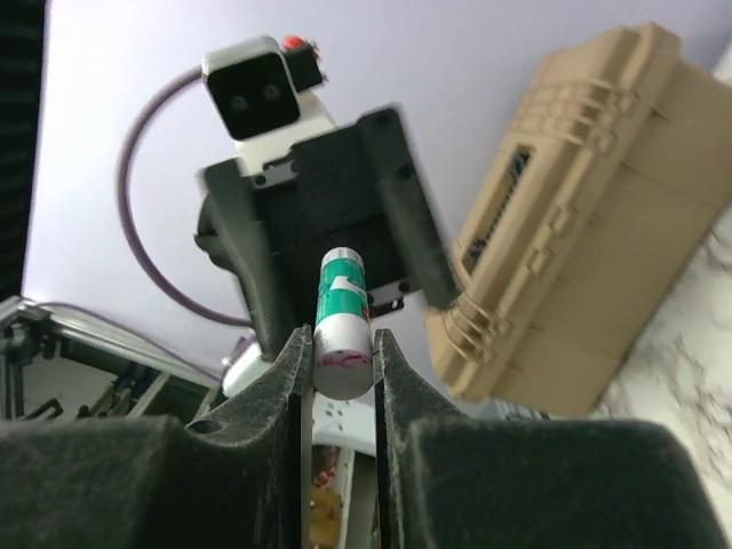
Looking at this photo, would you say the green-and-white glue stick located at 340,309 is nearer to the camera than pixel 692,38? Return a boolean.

true

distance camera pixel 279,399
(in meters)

about 0.087 m

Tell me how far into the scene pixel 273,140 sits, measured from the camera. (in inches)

about 9.9 in

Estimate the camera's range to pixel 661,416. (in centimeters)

about 47.4 cm

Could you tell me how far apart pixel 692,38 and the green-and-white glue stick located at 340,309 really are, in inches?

about 29.4 in

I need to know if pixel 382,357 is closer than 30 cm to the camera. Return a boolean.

true

